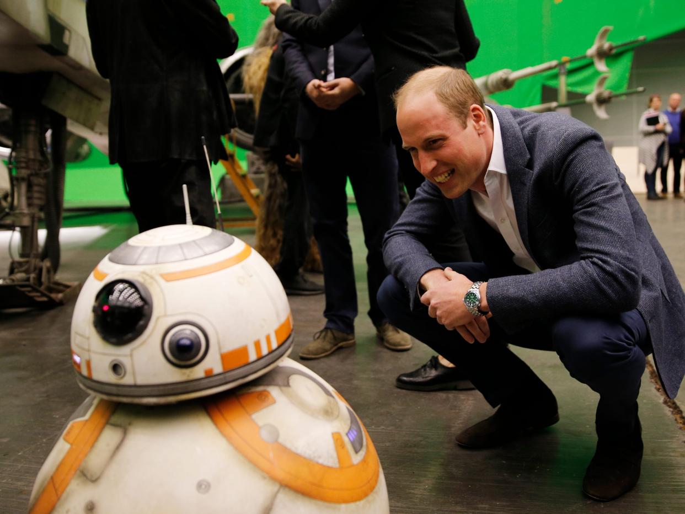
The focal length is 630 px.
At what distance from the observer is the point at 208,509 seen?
936 millimetres

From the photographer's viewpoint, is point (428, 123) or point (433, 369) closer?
point (428, 123)

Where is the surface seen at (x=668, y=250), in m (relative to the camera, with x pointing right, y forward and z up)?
(2.22, 4.31, 0.05)

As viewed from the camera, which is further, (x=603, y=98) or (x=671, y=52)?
(x=671, y=52)

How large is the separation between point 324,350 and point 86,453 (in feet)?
4.65

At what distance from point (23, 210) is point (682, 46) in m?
12.5

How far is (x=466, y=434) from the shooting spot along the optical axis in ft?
5.54

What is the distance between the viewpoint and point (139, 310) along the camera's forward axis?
0.98m

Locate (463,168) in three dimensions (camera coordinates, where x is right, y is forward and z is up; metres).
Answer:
(0.26, 1.36, 0.19)

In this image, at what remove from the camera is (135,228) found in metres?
6.59

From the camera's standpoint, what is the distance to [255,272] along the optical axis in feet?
3.57

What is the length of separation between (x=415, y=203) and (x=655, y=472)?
88 centimetres

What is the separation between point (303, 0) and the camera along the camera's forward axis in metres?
2.42

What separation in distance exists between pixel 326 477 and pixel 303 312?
6.82ft

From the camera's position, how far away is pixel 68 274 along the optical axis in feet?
13.7

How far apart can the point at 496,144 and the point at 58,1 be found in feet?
7.61

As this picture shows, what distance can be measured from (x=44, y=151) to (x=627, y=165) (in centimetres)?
956

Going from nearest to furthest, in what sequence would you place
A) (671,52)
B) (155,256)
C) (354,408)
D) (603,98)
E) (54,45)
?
(155,256) < (354,408) < (54,45) < (603,98) < (671,52)

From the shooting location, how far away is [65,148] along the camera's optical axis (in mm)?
3578

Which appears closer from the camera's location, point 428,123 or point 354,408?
point 428,123

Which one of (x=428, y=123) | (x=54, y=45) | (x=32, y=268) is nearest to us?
(x=428, y=123)

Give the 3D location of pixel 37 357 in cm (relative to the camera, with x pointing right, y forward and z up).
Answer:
(-122, 254, -40)

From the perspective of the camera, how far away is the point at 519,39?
23.0 ft
